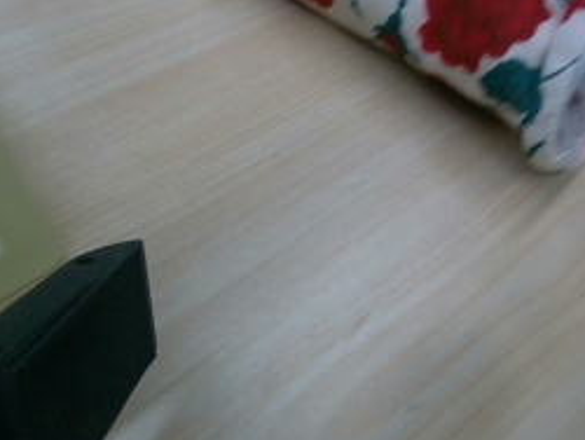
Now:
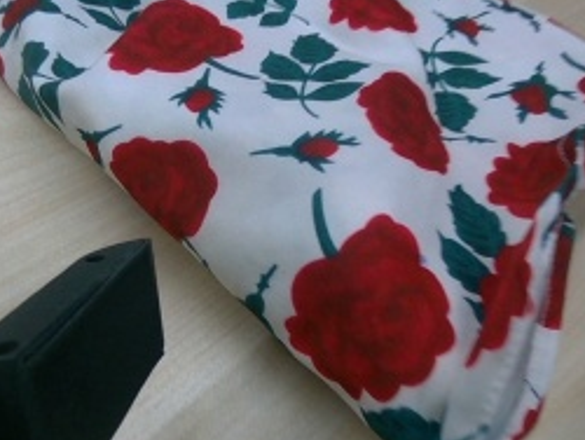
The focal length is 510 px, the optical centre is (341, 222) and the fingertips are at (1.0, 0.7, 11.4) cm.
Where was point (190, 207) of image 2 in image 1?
out of view
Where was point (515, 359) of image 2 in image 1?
out of view
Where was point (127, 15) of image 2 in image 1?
out of view
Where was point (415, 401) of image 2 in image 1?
[523, 52]
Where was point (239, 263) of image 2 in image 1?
out of view
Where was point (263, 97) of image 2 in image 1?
out of view
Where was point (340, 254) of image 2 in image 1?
out of view
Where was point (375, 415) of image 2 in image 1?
[491, 73]
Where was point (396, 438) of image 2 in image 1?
[507, 84]
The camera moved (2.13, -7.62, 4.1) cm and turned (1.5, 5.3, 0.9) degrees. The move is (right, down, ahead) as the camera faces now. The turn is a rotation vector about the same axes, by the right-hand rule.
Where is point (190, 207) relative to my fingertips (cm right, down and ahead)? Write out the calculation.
In image 1: out of view, so can't triangulate
Depth by eye ≈ 12.8 cm
Right of the camera = (x - centre x) * depth / focal length = (190 - 341) * 12.8 / 510 = -3.8 cm
Down from the camera = (y - centre y) * depth / focal length = (207 - 222) * 12.8 / 510 = -0.4 cm
Offset = (right, down, depth) - fingertips = (-3.8, -0.4, 12.8) - (1.0, 0.7, 11.4) = (-4.8, -1.1, 1.4) cm
Between the fingers? no
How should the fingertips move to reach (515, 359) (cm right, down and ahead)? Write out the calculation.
In image 1: out of view, so can't triangulate
Depth by eye ≈ 9.9 cm
Right of the camera = (x - centre x) * depth / focal length = (515 - 341) * 9.9 / 510 = 3.4 cm
Down from the camera = (y - centre y) * depth / focal length = (359 - 222) * 9.9 / 510 = 2.7 cm
Offset = (right, down, depth) - fingertips = (3.4, 2.7, 9.9) - (1.0, 0.7, 11.4) = (2.4, 2.0, -1.5) cm
Between the fingers? maybe
